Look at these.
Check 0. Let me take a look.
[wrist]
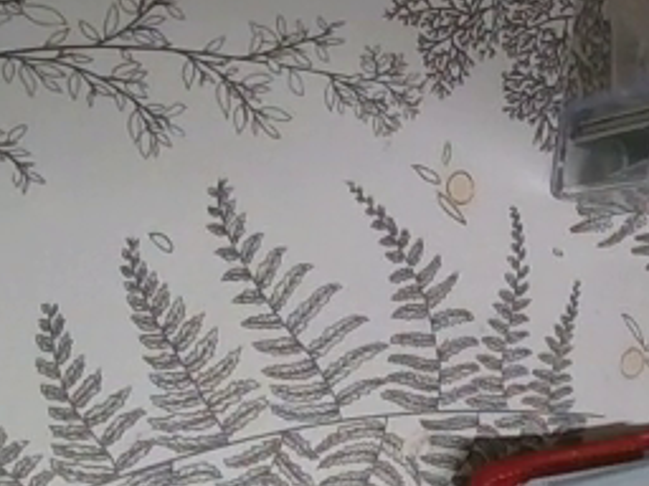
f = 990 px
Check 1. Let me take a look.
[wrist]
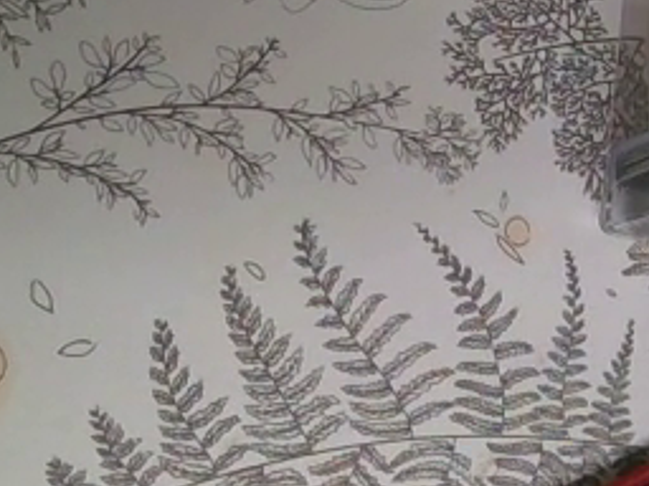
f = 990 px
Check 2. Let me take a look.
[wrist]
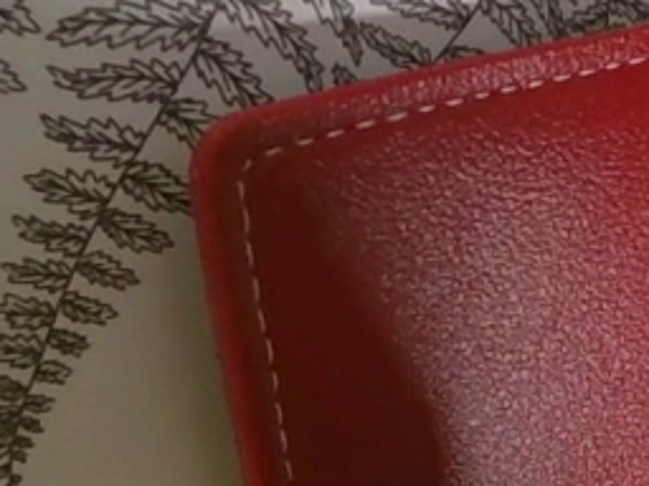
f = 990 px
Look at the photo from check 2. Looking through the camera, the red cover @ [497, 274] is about 9.6 cm away.
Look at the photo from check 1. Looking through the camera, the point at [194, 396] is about 21.2 cm away.
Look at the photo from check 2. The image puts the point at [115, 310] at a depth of 8.7 cm.
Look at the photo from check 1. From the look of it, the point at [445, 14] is 23.7 cm from the camera.
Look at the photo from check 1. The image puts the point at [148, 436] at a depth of 20.9 cm.
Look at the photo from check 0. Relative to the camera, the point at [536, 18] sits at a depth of 22.4 cm.
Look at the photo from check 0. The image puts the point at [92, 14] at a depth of 17.9 cm.
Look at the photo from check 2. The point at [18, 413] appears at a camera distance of 8.6 cm.
